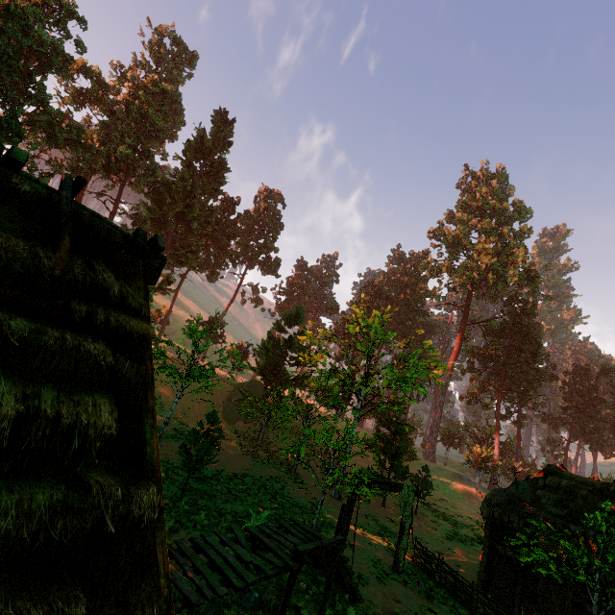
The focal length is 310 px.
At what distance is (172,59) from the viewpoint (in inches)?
1704

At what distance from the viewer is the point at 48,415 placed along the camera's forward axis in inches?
101

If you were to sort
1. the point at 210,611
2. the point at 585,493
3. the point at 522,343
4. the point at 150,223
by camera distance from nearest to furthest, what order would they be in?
1. the point at 210,611
2. the point at 585,493
3. the point at 150,223
4. the point at 522,343

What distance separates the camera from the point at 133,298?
4.39m

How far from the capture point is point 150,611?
2.43 metres

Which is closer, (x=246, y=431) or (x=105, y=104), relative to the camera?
(x=246, y=431)

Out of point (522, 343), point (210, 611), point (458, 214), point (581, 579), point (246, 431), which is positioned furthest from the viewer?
point (458, 214)

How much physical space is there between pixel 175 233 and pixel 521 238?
5353 cm

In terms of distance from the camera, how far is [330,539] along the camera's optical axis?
29.8ft

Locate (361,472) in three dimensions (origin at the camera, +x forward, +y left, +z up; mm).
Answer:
(12141, -2144, -6507)

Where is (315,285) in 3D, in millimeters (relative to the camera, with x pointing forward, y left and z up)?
(62531, -1661, 4397)

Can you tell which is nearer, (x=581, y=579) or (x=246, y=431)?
(x=581, y=579)

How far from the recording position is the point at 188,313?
69062 millimetres

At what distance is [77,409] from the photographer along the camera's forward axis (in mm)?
2785

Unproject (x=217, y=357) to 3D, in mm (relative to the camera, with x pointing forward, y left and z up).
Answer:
(56500, 16509, -9270)

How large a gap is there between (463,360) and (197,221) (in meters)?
61.2

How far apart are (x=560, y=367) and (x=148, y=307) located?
87077mm

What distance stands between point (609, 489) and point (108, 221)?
795 inches

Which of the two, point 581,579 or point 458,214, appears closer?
point 581,579

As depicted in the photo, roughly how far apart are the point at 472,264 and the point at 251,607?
4711 cm

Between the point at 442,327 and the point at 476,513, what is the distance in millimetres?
41907

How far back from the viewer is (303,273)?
58500 millimetres

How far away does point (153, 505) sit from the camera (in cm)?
286
